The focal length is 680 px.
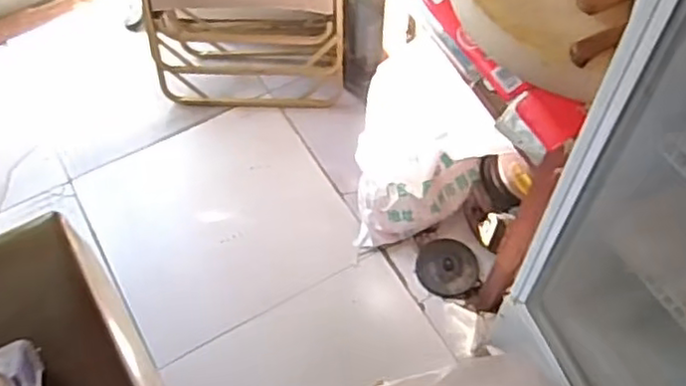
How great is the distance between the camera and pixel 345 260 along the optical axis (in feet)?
5.55

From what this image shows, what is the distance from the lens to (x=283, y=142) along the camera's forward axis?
6.080ft

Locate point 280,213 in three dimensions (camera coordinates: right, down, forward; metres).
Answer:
(-0.161, 0.053, 1.762)

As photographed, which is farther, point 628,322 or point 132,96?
point 132,96

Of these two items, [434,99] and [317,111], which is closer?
[434,99]

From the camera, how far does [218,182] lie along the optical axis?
5.986ft

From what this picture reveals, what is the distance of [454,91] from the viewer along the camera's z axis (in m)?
1.38

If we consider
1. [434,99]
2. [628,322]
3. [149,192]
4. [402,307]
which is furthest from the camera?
[149,192]

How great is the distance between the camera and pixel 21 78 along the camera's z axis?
1931mm

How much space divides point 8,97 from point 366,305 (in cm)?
114.5

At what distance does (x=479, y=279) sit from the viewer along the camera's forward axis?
1631 millimetres

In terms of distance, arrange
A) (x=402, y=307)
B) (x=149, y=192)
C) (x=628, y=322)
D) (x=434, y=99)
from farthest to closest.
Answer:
(x=149, y=192), (x=402, y=307), (x=434, y=99), (x=628, y=322)

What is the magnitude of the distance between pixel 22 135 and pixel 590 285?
147.9 centimetres

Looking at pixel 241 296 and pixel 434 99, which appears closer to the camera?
pixel 434 99

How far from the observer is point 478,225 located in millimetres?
1598

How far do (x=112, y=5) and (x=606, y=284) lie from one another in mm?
1628

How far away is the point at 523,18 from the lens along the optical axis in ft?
3.13

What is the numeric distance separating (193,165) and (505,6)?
1.12 metres

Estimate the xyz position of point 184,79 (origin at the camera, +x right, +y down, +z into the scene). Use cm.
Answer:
(-44.0, -31.6, 188.4)

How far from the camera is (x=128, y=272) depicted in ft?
5.52

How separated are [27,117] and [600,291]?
1512 mm

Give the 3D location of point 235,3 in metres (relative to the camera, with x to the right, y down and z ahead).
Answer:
(-0.278, -0.488, 1.751)

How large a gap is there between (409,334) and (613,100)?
0.96 meters
